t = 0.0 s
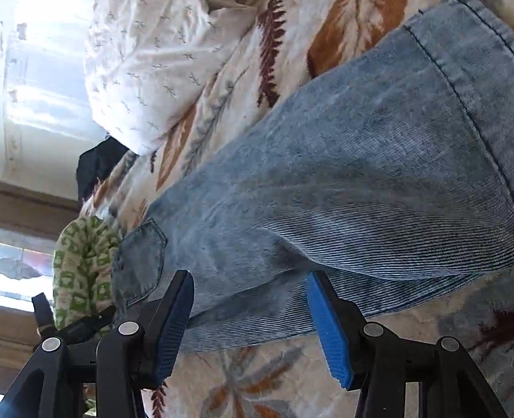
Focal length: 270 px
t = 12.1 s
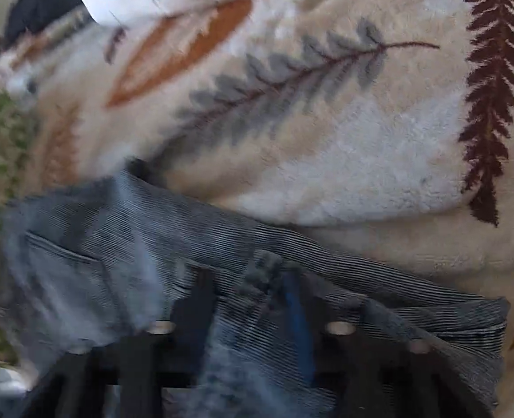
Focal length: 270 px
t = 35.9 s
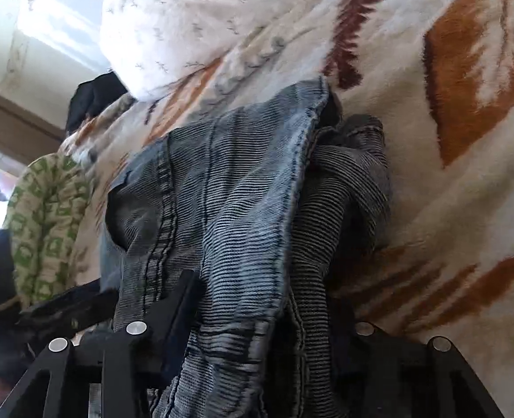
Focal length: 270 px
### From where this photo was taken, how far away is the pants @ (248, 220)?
0.09 m

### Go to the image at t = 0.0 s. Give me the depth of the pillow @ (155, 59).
0.37 m

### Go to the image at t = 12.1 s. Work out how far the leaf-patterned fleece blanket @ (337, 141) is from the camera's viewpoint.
0.14 m

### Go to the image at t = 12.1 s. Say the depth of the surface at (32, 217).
0.18 m

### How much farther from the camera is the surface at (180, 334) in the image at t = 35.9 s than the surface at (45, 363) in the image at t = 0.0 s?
0.03 m

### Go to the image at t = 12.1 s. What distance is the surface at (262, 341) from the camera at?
0.11 m

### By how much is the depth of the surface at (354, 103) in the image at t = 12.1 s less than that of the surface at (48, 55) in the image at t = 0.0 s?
1.11 m

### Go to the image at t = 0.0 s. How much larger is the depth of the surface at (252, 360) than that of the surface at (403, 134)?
0.08 m

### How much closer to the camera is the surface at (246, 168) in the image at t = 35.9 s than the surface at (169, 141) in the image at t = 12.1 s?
0.06 m

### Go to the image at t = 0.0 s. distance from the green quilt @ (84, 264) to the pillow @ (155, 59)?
0.48 m

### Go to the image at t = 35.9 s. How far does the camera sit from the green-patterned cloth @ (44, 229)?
0.42 m

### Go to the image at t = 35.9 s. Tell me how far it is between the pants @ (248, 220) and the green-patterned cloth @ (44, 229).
0.53 m

